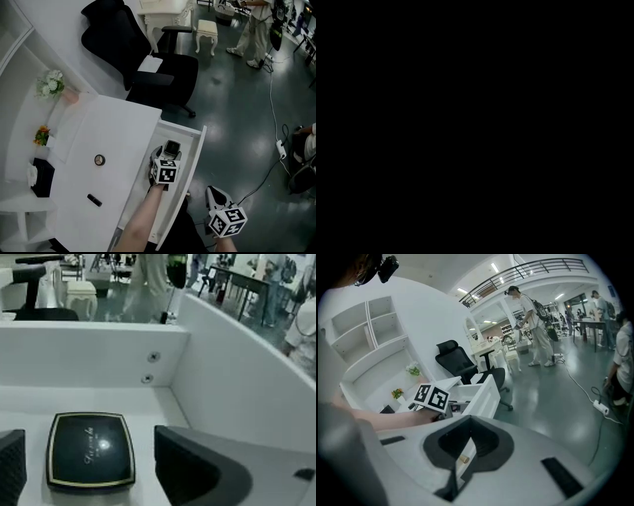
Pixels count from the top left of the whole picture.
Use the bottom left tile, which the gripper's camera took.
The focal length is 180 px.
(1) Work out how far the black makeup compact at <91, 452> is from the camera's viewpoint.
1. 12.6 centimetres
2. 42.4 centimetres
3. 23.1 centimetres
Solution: 1. 12.6 centimetres
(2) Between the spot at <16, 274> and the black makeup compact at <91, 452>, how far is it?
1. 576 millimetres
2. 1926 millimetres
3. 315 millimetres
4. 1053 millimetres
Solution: 3. 315 millimetres
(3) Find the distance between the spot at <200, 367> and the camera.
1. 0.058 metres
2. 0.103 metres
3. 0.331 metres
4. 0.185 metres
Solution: 4. 0.185 metres
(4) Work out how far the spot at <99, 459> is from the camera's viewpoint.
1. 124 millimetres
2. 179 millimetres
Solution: 1. 124 millimetres
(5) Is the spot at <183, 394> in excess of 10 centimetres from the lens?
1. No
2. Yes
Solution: 2. Yes
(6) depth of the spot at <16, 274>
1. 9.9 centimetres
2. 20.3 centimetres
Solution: 2. 20.3 centimetres
